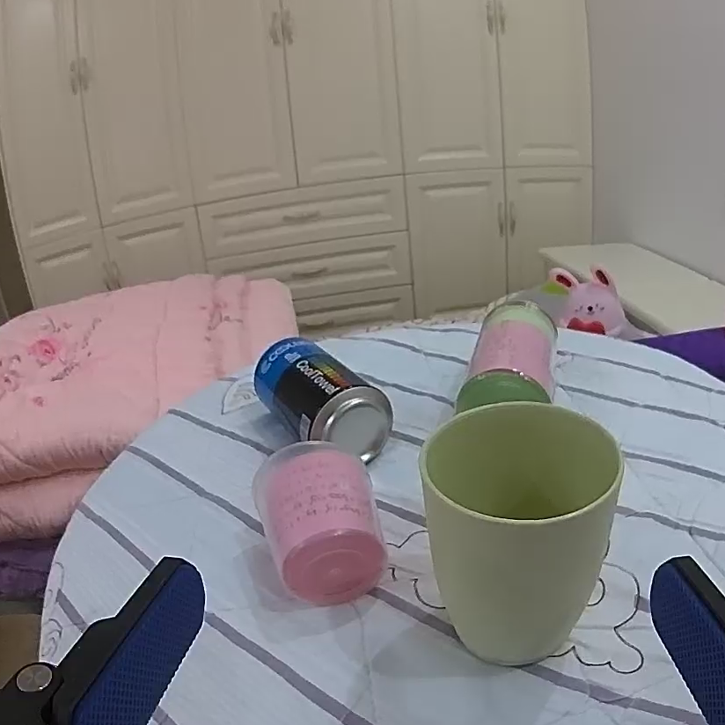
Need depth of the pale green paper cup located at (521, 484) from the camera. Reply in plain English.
The depth of the pale green paper cup located at (521, 484) is 24 centimetres.

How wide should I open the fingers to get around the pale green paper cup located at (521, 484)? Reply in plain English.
The estimated width of the pale green paper cup located at (521, 484) is 7 centimetres.

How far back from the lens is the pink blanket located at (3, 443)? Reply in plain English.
Seen from the camera, the pink blanket located at (3, 443) lies at a depth of 72 centimetres.

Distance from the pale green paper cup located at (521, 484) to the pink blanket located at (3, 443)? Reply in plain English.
distance from the pink blanket located at (3, 443) to the pale green paper cup located at (521, 484) is roughly 90 centimetres

